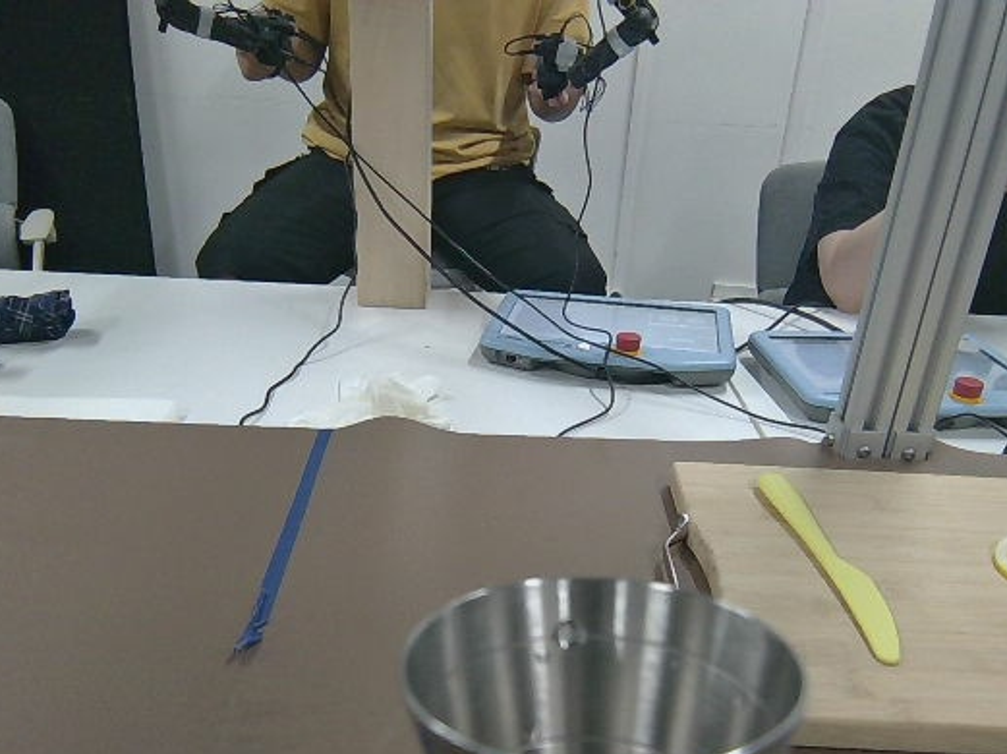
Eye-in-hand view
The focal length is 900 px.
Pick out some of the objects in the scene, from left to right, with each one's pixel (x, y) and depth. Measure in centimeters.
1. blue tape strip: [273, 577], 48.3 cm
2. crumpled white tissue: [360, 399], 88.2 cm
3. blue tablet device: [631, 341], 101.1 cm
4. gray office chair: [785, 207], 170.7 cm
5. yellow knife: [866, 604], 45.7 cm

